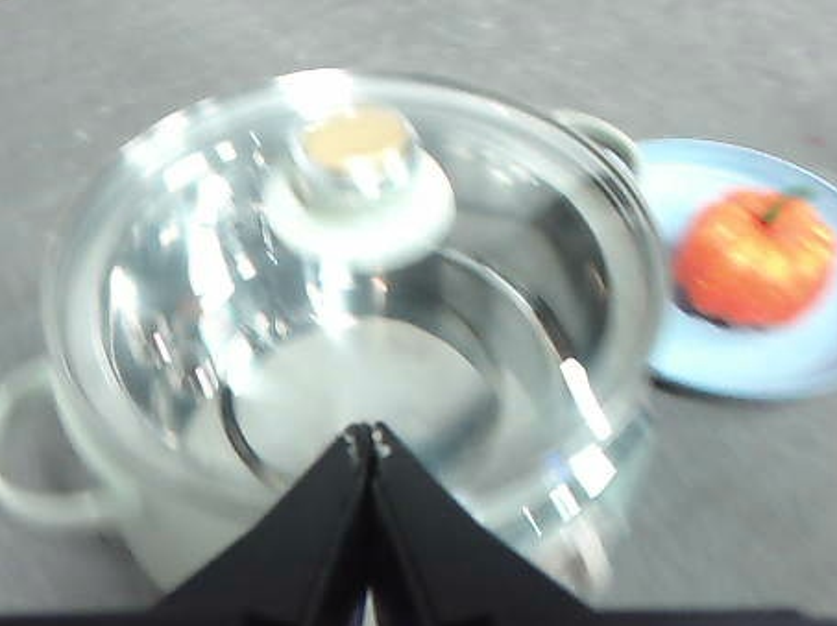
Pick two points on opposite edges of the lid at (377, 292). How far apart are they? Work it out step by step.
True span ≈ 23.7 cm
Endpoints: (47, 273), (658, 309)
Span in pixels = √((658 - 47)² + (309 - 273)²) = 612 px
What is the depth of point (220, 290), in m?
0.416
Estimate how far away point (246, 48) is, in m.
0.683
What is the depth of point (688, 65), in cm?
65.0
